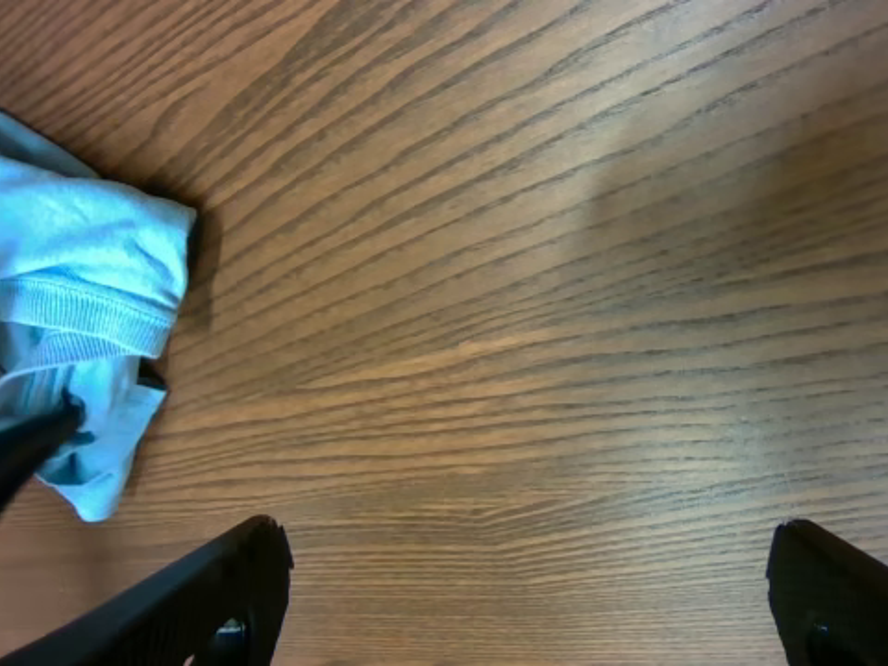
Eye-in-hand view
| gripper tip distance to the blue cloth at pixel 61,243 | 22.8 cm |
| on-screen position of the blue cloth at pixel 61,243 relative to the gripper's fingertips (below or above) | above |
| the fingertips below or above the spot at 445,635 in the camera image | above |
